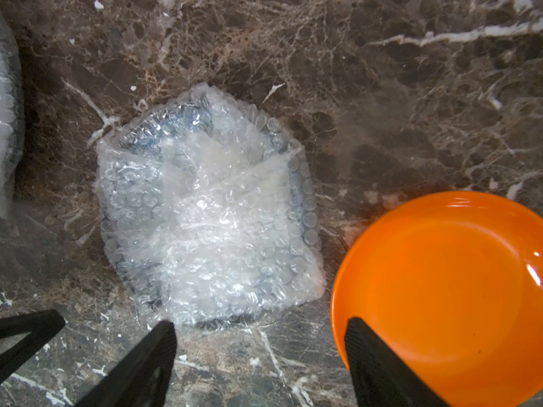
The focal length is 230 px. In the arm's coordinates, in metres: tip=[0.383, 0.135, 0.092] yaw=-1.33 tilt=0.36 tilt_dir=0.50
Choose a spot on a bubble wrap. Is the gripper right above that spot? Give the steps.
Bubble wrap: at (209, 207)
Spot straight below the gripper: (267, 280)
Offset right in the picture ≈ -0.036 m
Offset up in the picture ≈ 0.042 m
Picture right, in the arm's axes = (cos(yaw), sin(yaw)) = (cos(-1.33), sin(-1.33)) = (0.238, -0.971)
Picture up, in the arm's axes = (-sin(yaw), cos(yaw)) = (0.971, 0.238)
Move = offset right × picture right + offset up × picture up = -0.036 × (0.238, -0.971) + 0.042 × (0.971, 0.238) = (0.032, 0.045) m
New position = tip + move = (0.383, 0.135) + (0.032, 0.045) = (0.415, 0.180) m
Distance to move = √(0.032² + 0.045²) = 0.055 m
Lined up (within 0.02 m)? 0.055 ≥ 0.02, so no
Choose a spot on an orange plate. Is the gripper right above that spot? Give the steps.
Orange plate: at (458, 276)
Spot straight below the gripper: (267, 280)
Offset right in the picture ≈ 0.133 m
Offset up in the picture ≈ -0.006 m
Picture right, in the arm's axes = (cos(yaw), sin(yaw)) = (cos(-1.33), sin(-1.33)) = (0.238, -0.971)
Picture up, in the arm's axes = (-sin(yaw), cos(yaw)) = (0.971, 0.238)
Move = offset right × picture right + offset up × picture up = 0.133 × (0.238, -0.971) + (-0.006) × (0.971, 0.238) = (0.026, -0.131) m
New position = tip + move = (0.383, 0.135) + (0.026, -0.131) = (0.409, 0.004) m
Distance to move = √(0.026² + (-0.131)²) = 0.134 m
Lined up (within 0.02 m)? 0.134 ≥ 0.02, so no
